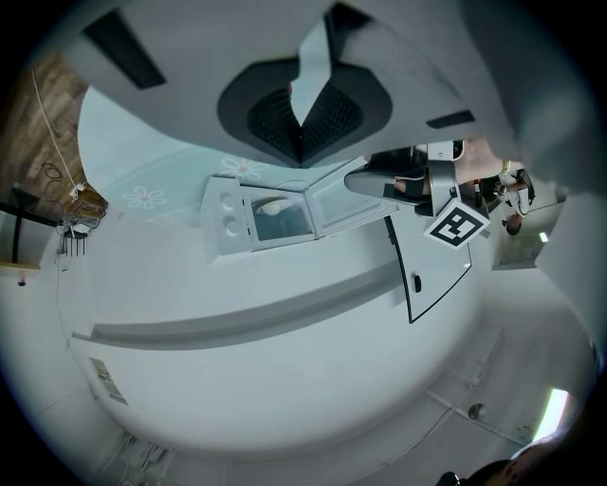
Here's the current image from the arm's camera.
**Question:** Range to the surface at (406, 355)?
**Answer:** The distance from the camera to the surface at (406, 355) is 88.9 cm.

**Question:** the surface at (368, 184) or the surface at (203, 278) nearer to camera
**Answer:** Checking the surface at (368, 184) against the surface at (203, 278), the one with less depth is the surface at (368, 184).

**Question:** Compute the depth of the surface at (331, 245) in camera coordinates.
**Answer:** The surface at (331, 245) has a depth from the camera of 103.4 cm.

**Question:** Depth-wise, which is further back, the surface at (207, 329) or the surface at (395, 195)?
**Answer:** Between the surface at (207, 329) and the surface at (395, 195), the greater distance from the camera belongs to the surface at (207, 329).

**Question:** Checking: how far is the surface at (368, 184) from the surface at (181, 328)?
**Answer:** The Euclidean distance from the surface at (368, 184) to the surface at (181, 328) measures 132.5 cm.

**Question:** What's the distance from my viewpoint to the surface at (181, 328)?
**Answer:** The range from the camera to the surface at (181, 328) is 76.0 cm.

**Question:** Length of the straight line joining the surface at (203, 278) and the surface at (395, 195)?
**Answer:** Measured point to point, the surface at (203, 278) and the surface at (395, 195) are 108.3 cm apart.

